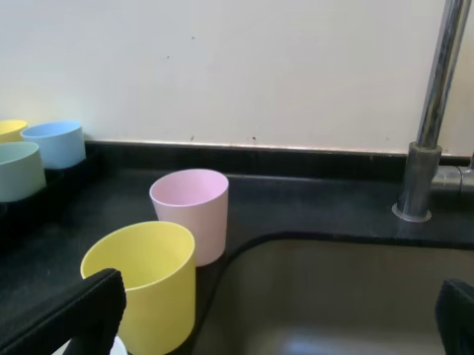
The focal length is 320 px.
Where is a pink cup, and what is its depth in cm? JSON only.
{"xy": [191, 214], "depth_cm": 29.4}
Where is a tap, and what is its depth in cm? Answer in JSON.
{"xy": [434, 108], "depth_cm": 36.0}
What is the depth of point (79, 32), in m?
0.455
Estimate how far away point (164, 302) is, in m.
0.216
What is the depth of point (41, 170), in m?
0.409
